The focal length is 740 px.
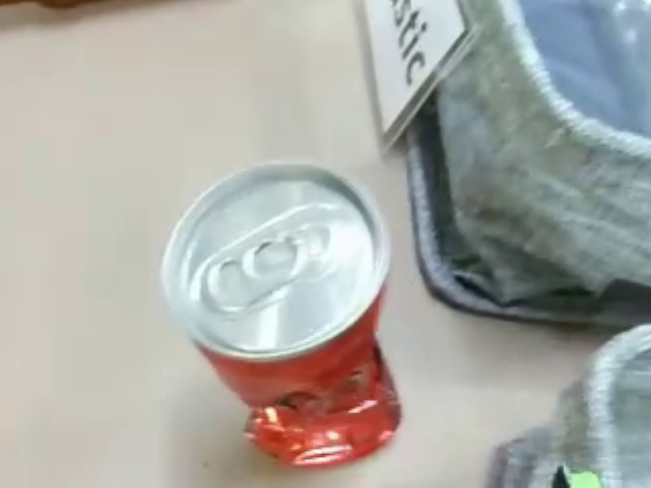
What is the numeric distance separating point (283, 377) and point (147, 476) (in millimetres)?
117

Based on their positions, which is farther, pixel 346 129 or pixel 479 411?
pixel 346 129

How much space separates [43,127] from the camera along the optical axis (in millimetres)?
337

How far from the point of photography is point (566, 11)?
16.18 inches

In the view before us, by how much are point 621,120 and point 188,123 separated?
0.720 feet

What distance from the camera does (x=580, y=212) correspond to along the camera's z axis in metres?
0.239

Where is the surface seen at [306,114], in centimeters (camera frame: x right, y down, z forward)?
(-0.8, -6.2, 35.3)

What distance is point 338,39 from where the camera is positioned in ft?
1.267

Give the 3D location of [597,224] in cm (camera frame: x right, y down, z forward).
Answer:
(9.3, -0.8, 24.0)

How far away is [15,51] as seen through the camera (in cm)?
36.7

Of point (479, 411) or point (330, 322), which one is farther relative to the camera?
point (479, 411)

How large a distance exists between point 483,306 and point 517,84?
10.0 centimetres

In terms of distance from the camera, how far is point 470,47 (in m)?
0.278

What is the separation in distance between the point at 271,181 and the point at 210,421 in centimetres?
12.3

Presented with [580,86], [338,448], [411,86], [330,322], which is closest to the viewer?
[330,322]

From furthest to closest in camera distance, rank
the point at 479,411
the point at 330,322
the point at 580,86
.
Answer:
the point at 580,86
the point at 479,411
the point at 330,322

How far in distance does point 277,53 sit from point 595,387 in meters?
0.250

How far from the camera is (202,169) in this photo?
33.0 centimetres

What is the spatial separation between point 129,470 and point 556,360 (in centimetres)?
17.4

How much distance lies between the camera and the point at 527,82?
226 mm

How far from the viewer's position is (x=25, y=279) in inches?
11.40

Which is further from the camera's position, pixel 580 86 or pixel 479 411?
pixel 580 86

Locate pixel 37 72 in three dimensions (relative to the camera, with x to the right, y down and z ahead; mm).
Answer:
(-148, -93, 359)
